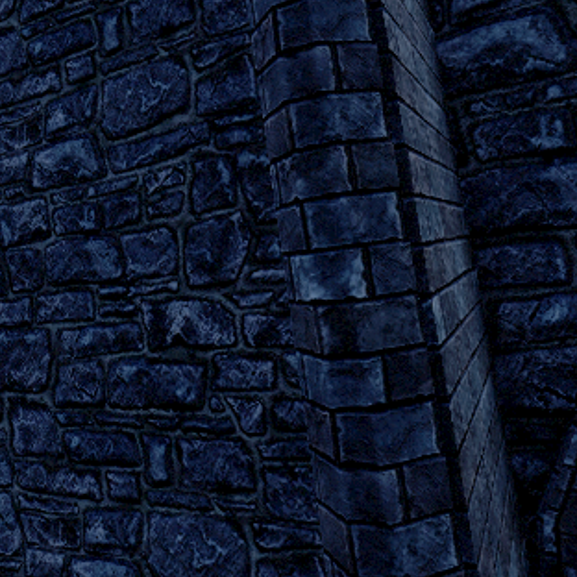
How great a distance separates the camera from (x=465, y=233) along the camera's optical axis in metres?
3.53

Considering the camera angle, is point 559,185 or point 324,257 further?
point 559,185

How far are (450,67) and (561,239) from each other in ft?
3.94

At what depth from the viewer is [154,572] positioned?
16.1 ft

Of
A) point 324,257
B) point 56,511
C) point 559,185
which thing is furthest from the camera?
point 56,511

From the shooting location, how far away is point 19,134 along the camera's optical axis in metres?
5.11

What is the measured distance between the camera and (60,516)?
17.2ft

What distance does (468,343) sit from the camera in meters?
3.00

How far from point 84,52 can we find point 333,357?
3.92 m

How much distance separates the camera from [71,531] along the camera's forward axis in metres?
5.22

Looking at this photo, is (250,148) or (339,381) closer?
(339,381)

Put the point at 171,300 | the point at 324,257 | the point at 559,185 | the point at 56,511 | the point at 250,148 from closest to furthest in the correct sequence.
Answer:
1. the point at 324,257
2. the point at 559,185
3. the point at 250,148
4. the point at 171,300
5. the point at 56,511

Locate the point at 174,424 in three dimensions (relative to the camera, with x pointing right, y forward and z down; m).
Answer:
(-0.90, 4.71, 1.01)

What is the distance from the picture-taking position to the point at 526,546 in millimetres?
3843

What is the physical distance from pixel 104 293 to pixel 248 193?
1.57 metres

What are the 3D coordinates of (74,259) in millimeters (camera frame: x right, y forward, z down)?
(-1862, 4965, -260)

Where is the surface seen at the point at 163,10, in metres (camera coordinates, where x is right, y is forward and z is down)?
(-1.00, 4.39, -2.25)

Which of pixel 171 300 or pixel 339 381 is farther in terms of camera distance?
pixel 171 300

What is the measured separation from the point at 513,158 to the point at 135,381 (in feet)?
10.5

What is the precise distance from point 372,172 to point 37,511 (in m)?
4.71

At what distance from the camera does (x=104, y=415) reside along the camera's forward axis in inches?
196

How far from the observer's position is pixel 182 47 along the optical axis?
14.3ft

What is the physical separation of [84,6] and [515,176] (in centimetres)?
373
